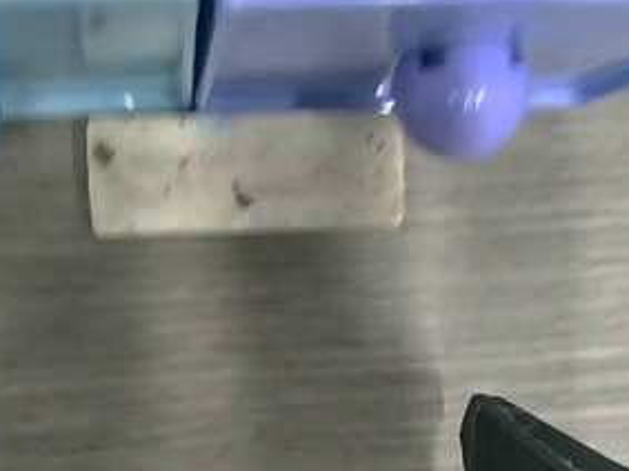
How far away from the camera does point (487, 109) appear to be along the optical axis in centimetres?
12.2

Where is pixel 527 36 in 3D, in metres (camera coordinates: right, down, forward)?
(0.027, -0.025, 0.117)

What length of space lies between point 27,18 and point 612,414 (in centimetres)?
13.0

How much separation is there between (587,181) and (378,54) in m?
0.07

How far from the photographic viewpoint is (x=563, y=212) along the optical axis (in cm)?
17.1

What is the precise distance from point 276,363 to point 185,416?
0.02 metres

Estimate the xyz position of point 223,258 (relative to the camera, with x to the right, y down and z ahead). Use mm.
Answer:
(-17, 4, 161)

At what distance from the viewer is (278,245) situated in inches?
6.43

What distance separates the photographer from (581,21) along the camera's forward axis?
0.357 ft

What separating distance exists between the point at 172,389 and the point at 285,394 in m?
0.02

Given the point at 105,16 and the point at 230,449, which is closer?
the point at 105,16

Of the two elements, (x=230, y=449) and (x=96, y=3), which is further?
(x=230, y=449)

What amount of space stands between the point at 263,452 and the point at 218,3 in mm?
93

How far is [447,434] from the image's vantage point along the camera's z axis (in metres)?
0.17

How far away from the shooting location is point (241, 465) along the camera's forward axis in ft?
0.53

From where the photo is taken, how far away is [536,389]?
0.17m

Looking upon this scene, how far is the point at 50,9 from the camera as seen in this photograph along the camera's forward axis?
3.76 inches

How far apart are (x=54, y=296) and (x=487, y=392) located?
0.08 m

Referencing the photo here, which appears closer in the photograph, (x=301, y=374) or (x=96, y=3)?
(x=96, y=3)

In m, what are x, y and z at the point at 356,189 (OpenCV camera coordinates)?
(0.007, -0.008, 0.158)

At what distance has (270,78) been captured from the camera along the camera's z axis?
5.31 inches
